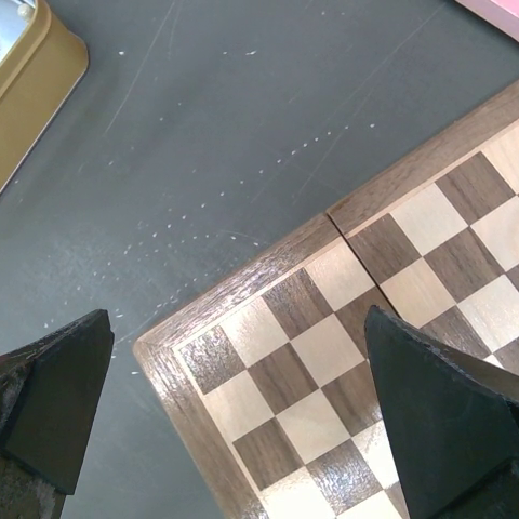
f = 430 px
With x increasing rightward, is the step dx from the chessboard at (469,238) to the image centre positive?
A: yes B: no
B: no

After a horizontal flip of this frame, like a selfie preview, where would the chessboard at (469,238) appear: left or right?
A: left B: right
A: left

